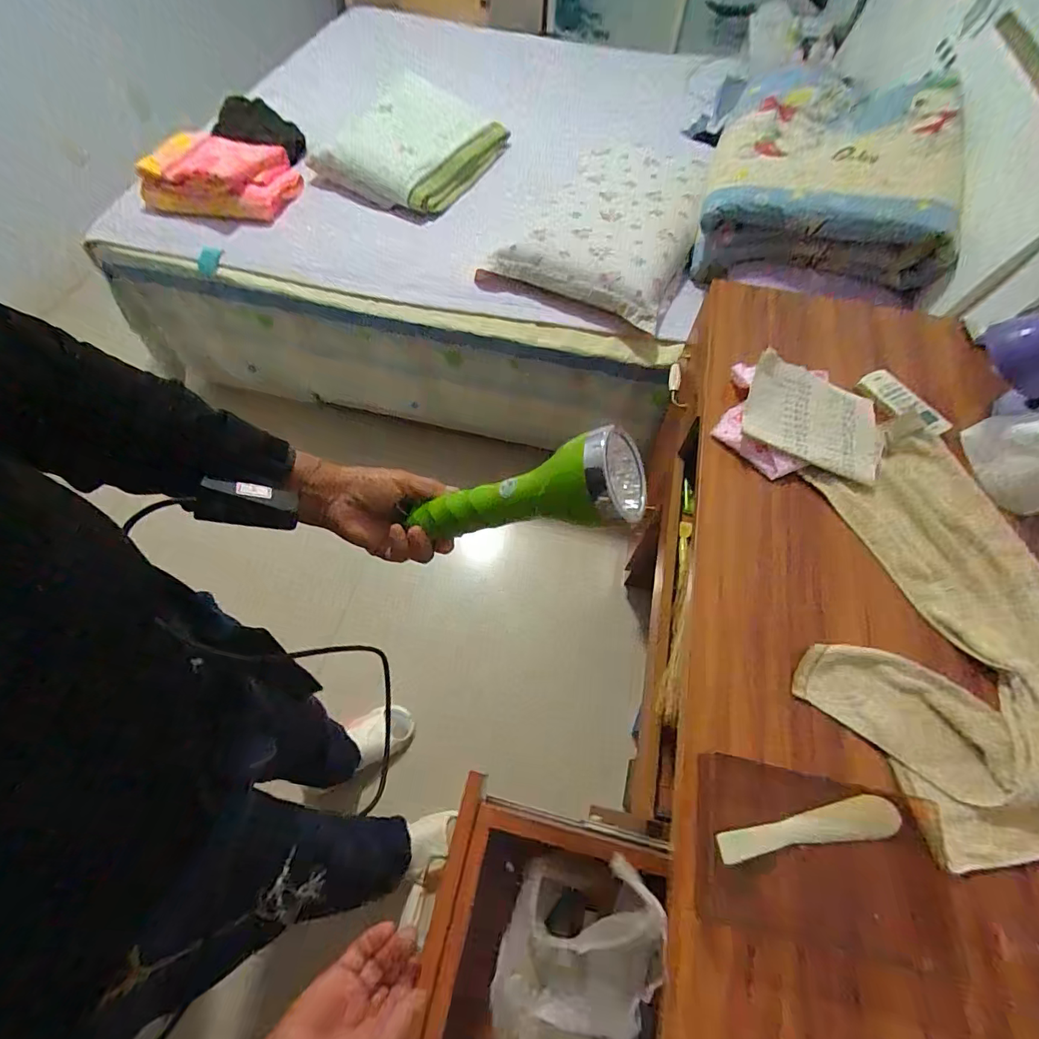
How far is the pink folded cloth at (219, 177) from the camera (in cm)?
122.6
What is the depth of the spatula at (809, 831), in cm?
44.7
